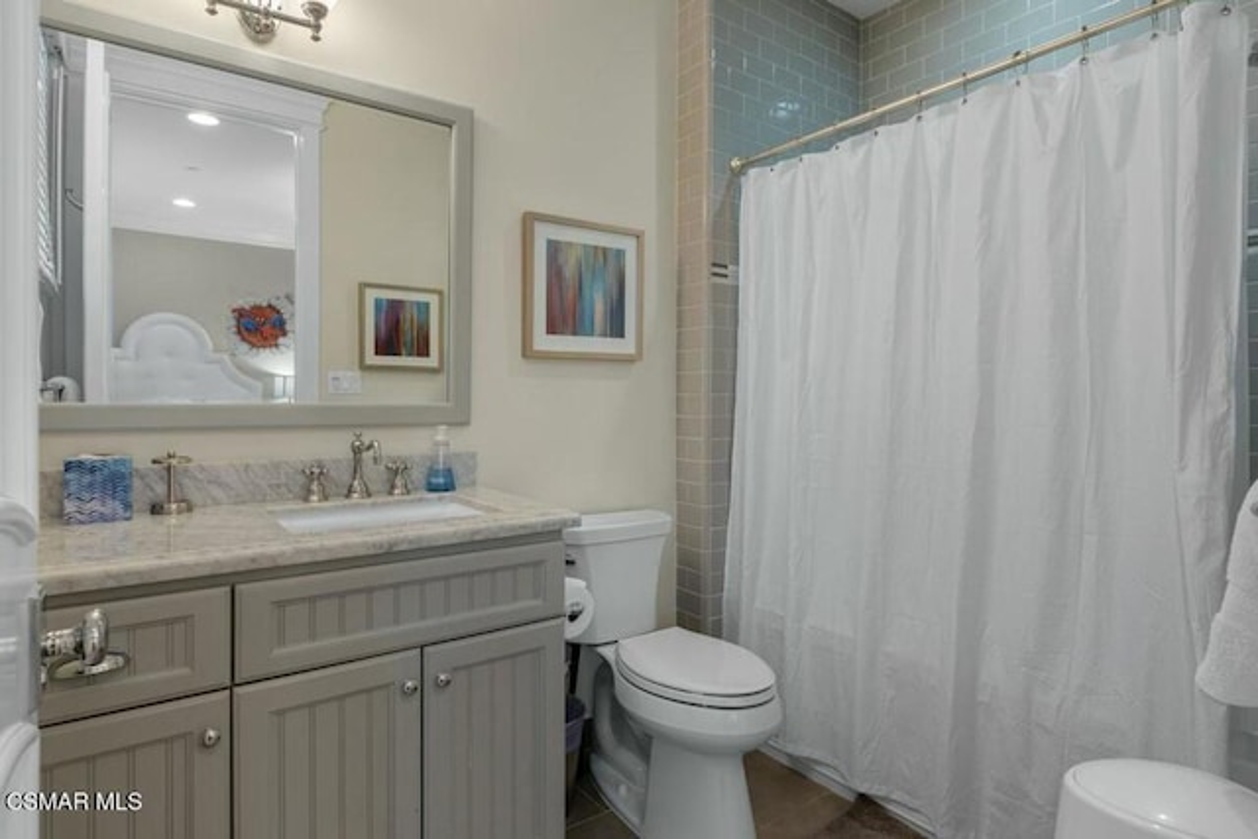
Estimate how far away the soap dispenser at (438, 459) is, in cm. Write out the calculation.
Edge pixels: (440, 425), (440, 493)
Real size ~ 18.7 cm
Apparent size = 493 - 425 = 68 px
Focal length ~ 700 px
Distance = focal length * real size / apparent size = 700 * 18.7 / 68 = 192.5 cm
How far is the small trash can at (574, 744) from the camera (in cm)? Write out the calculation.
Edge pixels: (571, 693), (567, 808)
Real size ~ 32.6 cm
Apparent size = sqrt((571 - 567)**2 + (808 - 693)**2) = 115 px
Distance = focal length * real size / apparent size = 700 * 32.6 / 115 = 198.4 cm
